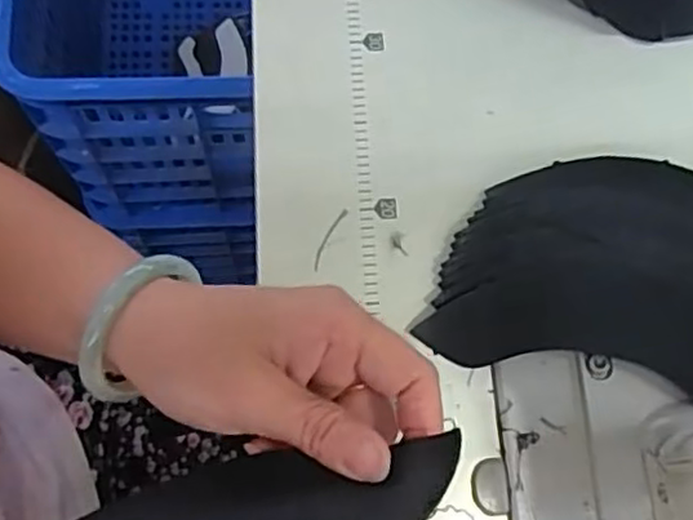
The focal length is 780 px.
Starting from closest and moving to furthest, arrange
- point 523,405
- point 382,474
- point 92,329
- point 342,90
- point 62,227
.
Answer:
point 382,474
point 92,329
point 62,227
point 523,405
point 342,90

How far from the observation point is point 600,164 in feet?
1.327

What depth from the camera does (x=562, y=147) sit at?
0.412m

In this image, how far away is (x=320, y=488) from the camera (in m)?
0.260

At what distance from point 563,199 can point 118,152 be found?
18.38 inches

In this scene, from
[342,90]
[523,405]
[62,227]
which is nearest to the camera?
[62,227]

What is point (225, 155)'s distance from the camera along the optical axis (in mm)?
732

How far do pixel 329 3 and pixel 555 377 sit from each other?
240 mm

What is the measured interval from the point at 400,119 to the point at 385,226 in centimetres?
6.3

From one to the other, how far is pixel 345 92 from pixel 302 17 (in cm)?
5.3

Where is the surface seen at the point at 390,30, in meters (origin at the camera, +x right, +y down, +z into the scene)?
(0.025, -0.129, 0.432)

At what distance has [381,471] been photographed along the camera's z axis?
0.844 feet

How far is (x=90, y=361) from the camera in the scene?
29.2 centimetres

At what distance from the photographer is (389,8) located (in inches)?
17.14

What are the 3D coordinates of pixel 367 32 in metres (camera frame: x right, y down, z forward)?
(0.012, -0.127, 0.430)

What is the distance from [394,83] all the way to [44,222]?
0.197 meters

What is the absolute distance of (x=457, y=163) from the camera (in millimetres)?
410

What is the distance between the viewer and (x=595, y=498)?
0.355m

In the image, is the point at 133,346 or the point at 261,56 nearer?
the point at 133,346

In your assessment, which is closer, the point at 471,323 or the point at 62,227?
the point at 62,227

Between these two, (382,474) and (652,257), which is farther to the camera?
(652,257)

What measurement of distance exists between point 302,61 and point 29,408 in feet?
0.854

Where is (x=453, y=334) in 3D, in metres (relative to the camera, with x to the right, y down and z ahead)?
(0.052, 0.036, 0.378)
